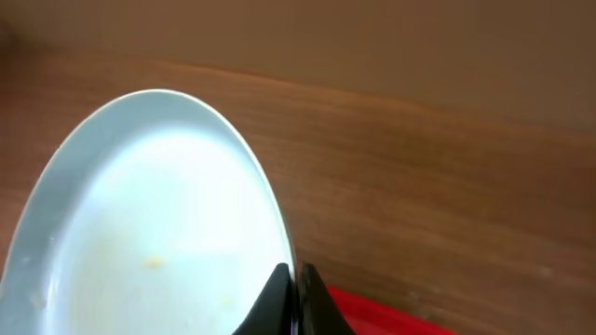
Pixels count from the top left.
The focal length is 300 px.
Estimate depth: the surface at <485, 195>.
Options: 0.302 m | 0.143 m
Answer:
0.302 m
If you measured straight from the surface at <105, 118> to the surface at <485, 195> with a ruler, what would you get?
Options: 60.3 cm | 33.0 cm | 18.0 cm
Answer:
33.0 cm
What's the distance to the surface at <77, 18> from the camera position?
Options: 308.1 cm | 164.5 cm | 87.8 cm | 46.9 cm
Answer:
46.9 cm
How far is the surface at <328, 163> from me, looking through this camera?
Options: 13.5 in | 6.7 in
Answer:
13.5 in
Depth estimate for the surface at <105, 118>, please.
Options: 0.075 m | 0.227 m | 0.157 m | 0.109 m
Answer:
0.157 m
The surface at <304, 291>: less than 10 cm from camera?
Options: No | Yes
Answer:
Yes
